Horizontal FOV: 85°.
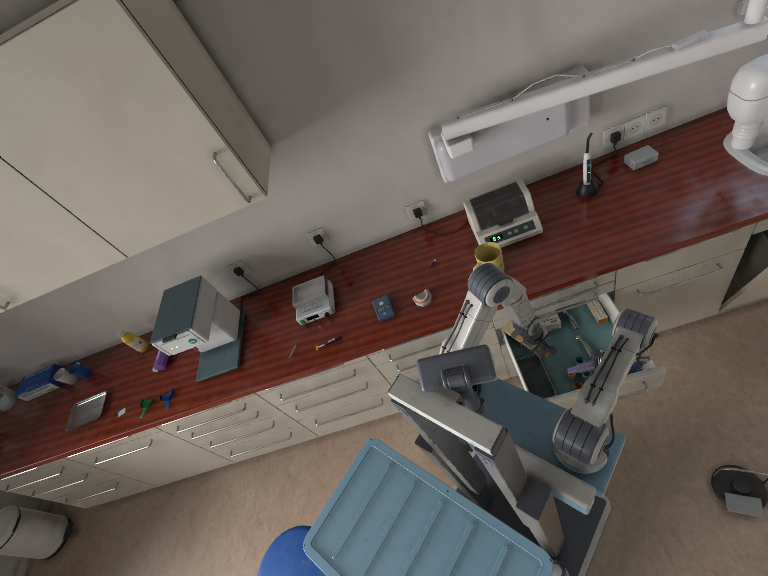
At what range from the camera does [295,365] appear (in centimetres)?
172.6

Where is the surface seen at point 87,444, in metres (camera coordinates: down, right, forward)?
(0.712, -1.349, 1.893)

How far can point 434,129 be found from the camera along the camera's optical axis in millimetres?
1580

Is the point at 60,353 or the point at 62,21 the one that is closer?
the point at 62,21

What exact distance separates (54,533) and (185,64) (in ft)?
9.909

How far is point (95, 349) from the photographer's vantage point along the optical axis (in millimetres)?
2267

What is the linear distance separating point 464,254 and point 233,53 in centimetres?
110.0

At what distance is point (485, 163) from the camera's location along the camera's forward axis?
1595mm

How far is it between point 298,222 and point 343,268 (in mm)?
303

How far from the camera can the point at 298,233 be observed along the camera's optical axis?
187.5cm

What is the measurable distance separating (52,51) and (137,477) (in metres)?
2.265

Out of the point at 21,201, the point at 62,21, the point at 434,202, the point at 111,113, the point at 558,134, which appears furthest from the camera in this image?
the point at 434,202

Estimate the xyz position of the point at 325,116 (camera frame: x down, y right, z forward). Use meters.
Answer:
(-0.617, -0.210, 1.496)

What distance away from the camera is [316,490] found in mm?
2267

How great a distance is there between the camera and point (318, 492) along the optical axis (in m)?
2.256

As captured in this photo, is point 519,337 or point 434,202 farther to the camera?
point 434,202

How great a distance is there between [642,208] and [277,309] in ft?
5.193

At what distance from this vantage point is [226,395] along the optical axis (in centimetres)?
176.6

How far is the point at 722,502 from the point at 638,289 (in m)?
0.892

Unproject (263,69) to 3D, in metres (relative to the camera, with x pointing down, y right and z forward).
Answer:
(-0.710, -0.391, 1.351)

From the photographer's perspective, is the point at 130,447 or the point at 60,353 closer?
the point at 130,447

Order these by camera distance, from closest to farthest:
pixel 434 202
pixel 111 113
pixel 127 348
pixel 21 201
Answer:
1. pixel 111 113
2. pixel 21 201
3. pixel 434 202
4. pixel 127 348

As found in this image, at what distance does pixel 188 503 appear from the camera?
2505 mm
